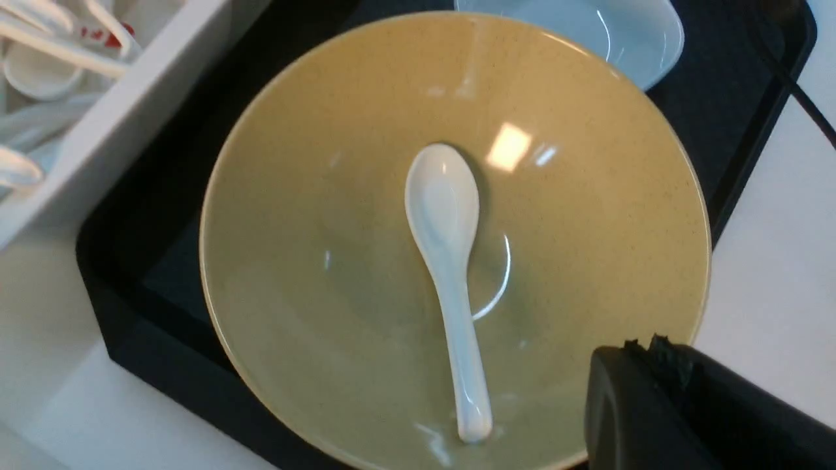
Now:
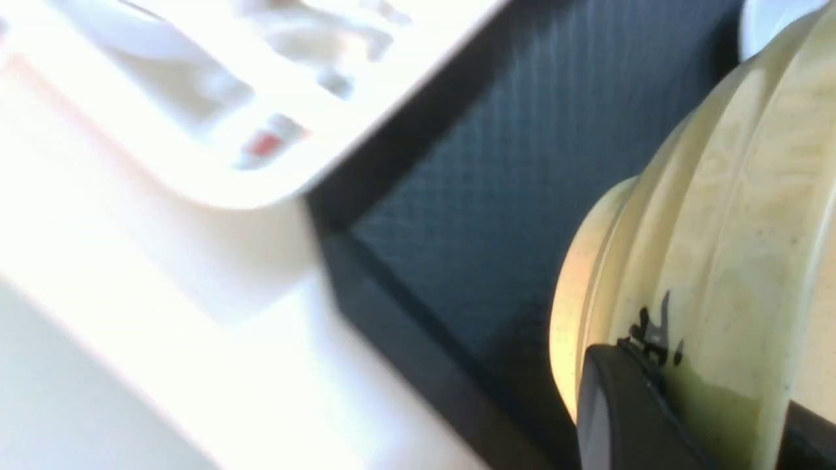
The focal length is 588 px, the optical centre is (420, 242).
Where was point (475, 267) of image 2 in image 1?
hidden
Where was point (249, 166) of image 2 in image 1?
out of view
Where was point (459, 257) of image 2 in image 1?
hidden
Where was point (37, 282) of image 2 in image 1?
out of view
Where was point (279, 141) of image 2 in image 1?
out of view
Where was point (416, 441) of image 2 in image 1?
out of view
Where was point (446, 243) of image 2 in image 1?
hidden
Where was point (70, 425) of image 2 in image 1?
out of view
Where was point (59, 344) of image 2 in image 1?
out of view
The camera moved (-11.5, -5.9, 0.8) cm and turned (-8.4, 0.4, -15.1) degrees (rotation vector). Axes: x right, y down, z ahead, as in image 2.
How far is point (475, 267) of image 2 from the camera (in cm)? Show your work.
In image 1: hidden, so can't triangulate
Depth by eye ≈ 31.7 cm
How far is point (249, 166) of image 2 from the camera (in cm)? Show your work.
In image 1: out of view, so can't triangulate
Depth by eye ≈ 21.9 cm
